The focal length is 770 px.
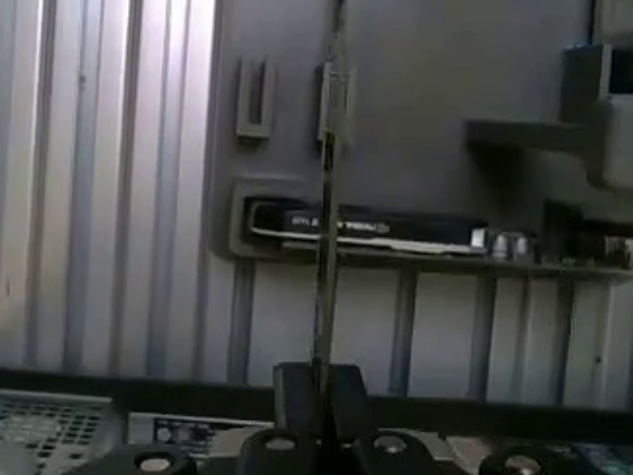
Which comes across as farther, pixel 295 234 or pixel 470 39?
pixel 470 39

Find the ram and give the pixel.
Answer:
(328, 170)

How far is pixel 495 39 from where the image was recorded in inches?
14.05

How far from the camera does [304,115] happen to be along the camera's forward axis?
1.151 feet

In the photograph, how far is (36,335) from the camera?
1.174 ft

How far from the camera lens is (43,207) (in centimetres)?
35.0

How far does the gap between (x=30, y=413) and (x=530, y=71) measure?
0.28 m

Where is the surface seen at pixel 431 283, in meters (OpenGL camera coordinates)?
(0.055, -0.021, -0.380)

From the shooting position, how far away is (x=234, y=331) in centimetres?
37.1

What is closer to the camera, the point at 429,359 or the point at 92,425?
the point at 92,425

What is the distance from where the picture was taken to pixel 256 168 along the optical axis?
35.2 centimetres

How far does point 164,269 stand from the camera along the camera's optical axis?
36.2 centimetres

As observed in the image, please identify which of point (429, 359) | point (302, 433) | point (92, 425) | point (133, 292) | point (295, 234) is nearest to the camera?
point (302, 433)

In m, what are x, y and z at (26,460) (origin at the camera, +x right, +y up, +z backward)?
(-0.088, -0.067, -0.233)

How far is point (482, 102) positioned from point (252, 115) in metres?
0.11

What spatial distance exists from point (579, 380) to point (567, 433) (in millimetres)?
31

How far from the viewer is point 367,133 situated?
35.6cm

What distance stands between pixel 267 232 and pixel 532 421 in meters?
0.17
